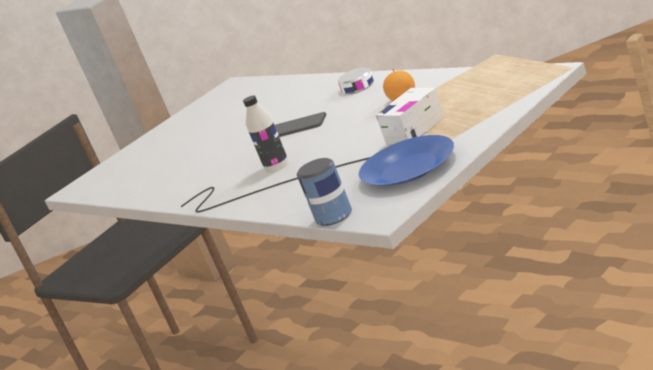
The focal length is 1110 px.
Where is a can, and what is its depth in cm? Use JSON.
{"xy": [324, 191], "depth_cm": 204.4}
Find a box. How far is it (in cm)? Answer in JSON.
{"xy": [410, 115], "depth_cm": 228.0}
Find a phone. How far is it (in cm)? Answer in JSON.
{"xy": [300, 124], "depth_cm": 260.9}
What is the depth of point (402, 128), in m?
2.273
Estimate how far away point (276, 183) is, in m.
2.356
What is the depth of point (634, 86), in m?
4.334
